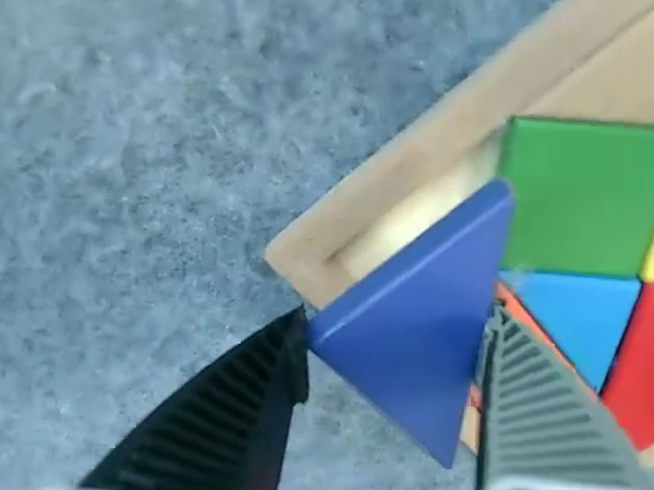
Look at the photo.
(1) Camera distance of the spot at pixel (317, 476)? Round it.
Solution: The spot at pixel (317, 476) sits about 0.18 meters away.
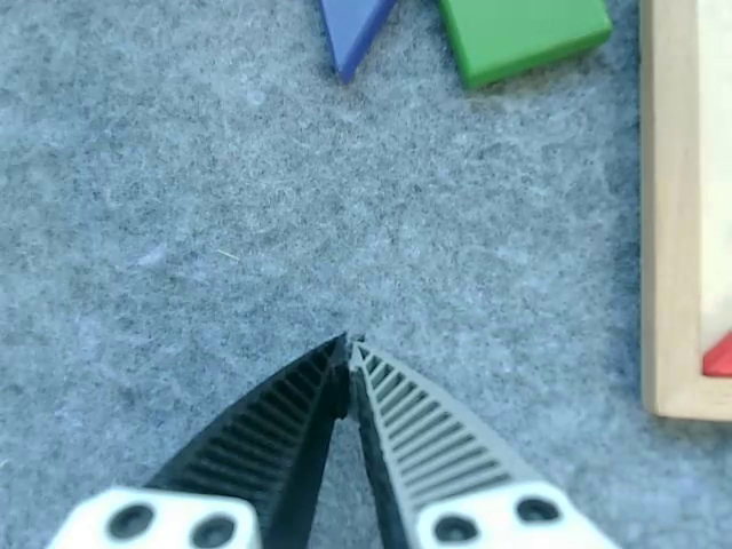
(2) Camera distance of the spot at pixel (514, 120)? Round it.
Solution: The spot at pixel (514, 120) sits about 0.13 meters away.
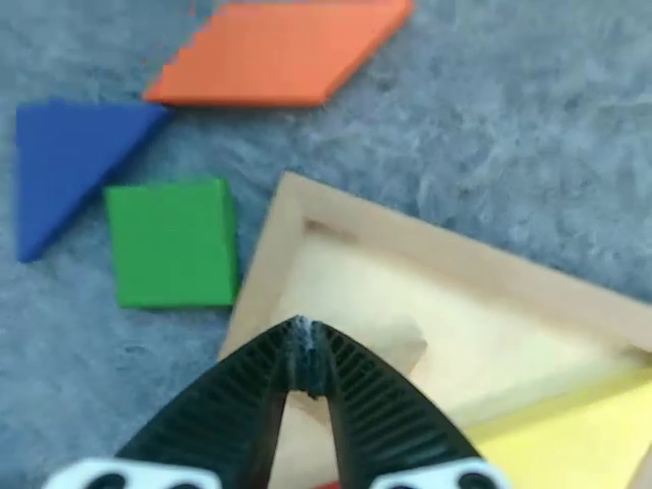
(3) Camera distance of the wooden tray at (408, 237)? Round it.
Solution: The wooden tray at (408, 237) sits about 0.12 meters away.
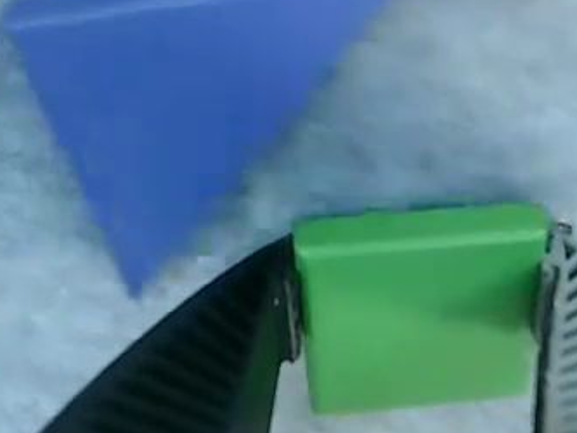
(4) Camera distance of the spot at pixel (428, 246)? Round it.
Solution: The spot at pixel (428, 246) sits about 0.11 meters away.
